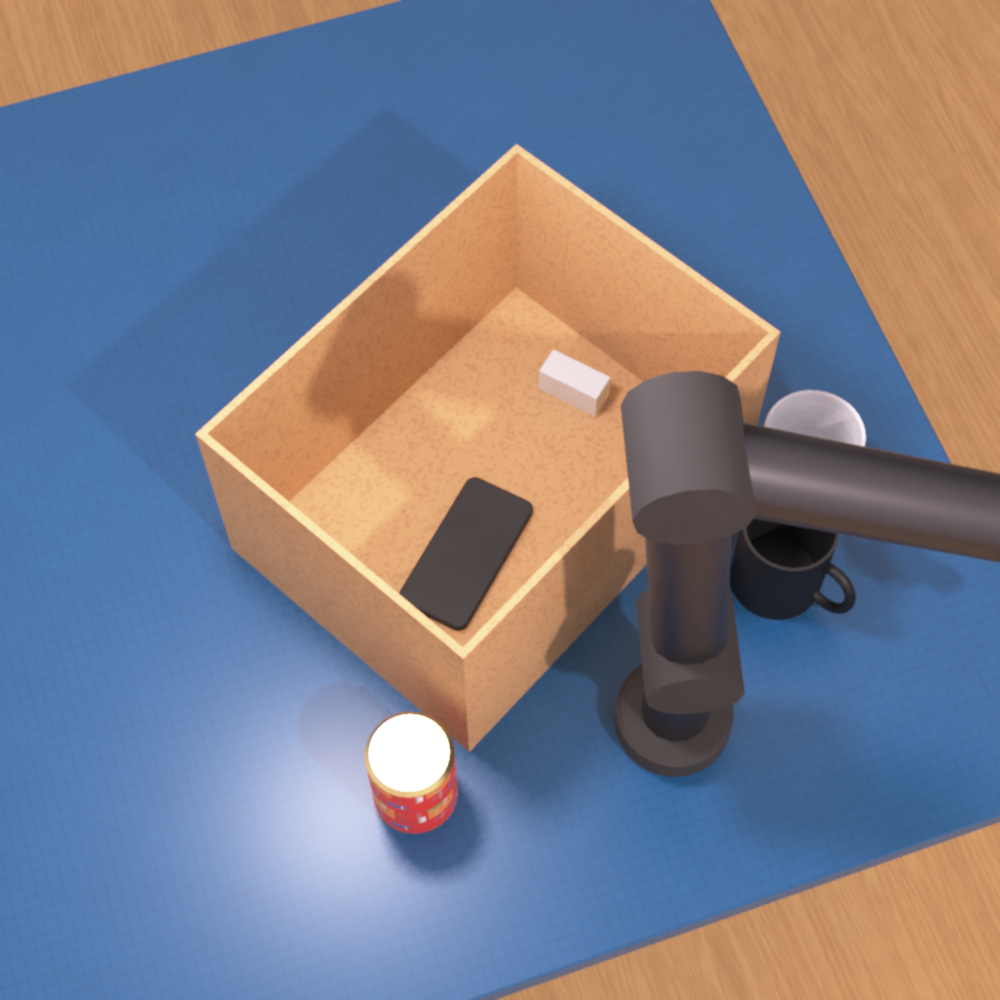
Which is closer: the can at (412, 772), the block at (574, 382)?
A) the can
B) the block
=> A) the can
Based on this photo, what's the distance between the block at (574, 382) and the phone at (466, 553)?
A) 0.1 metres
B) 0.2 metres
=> B) 0.2 metres
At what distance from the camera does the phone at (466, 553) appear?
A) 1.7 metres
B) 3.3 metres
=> A) 1.7 metres
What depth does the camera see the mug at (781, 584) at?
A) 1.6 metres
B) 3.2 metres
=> A) 1.6 metres
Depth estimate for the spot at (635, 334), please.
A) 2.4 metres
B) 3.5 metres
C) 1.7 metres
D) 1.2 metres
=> C) 1.7 metres
